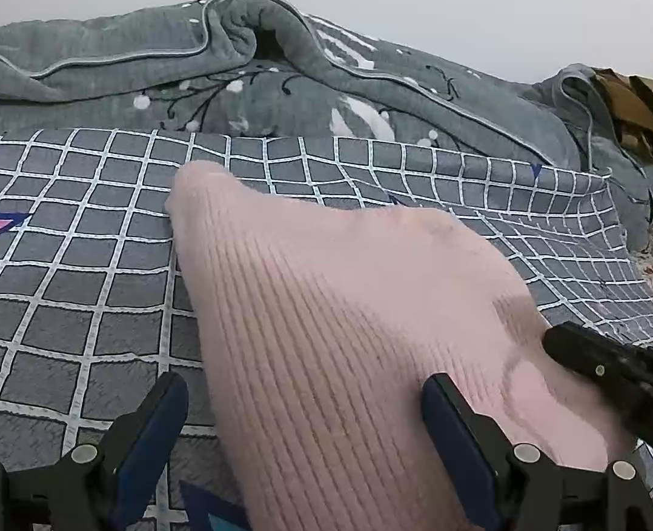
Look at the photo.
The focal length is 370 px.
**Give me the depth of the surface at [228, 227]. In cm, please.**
16.5 centimeters

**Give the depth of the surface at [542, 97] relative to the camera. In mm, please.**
713 millimeters

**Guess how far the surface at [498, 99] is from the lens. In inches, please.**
21.6 inches

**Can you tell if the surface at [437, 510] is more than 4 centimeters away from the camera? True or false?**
true

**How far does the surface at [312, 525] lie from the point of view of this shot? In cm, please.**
7.7 centimeters

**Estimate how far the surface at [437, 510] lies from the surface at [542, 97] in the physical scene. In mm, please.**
923 millimeters

